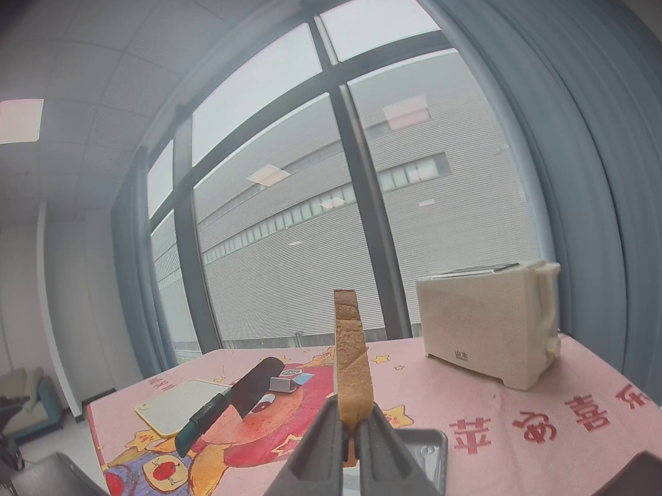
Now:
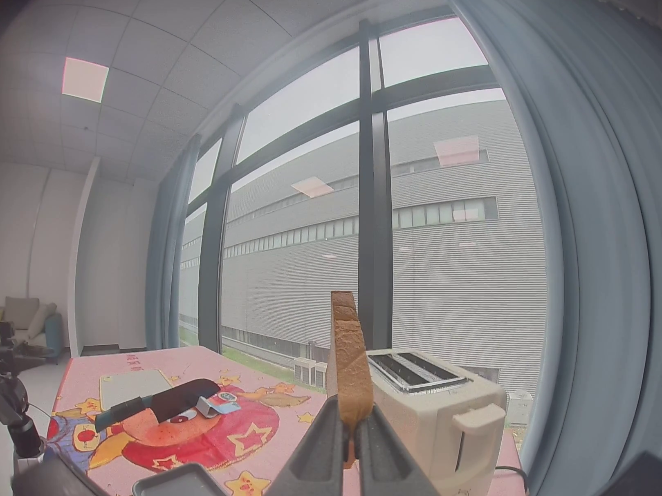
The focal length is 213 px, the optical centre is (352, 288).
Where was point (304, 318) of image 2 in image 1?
[313, 294]
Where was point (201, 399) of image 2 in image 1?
[274, 379]
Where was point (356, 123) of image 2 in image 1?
[323, 96]
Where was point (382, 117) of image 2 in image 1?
[345, 88]
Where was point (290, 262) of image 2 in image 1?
[283, 244]
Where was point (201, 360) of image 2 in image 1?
[233, 358]
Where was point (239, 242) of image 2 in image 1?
[217, 243]
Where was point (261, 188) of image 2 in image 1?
[230, 181]
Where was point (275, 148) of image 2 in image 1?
[237, 138]
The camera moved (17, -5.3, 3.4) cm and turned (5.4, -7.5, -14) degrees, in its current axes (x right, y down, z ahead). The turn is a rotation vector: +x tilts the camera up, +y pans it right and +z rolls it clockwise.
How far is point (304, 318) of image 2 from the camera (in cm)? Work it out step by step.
Match in image 1: (313, 294)
Lens distortion: small
With the camera's turn undone = (313, 294) rotated by (-5.4, 7.5, 14) degrees = (338, 308)
Shift in x = 338 - 304 = 34 px
Pixels from centre = 338 - 352 = -14 px
Depth = (focal length * move right - pixels from centre * move ahead) / shift = (213 * 17 - (-14) * 3.4) / 34 = (3621 - (-47.6)) / 34 = 3668.6 / 34 = 107.9 cm
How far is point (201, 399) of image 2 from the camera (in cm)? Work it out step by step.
Match in image 1: (274, 379)
Lens distortion: too large to triangulate
Depth: about 36.1 cm
